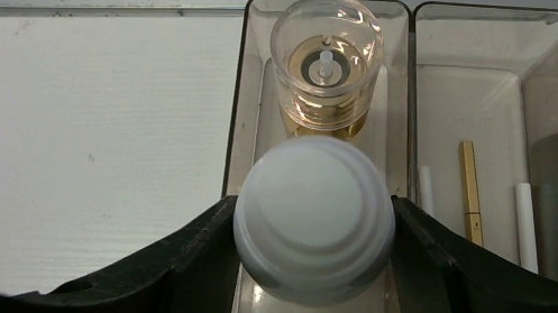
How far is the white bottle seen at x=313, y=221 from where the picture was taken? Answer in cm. About 10.1 cm from the camera.
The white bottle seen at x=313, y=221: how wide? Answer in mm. Around 39 mm across.
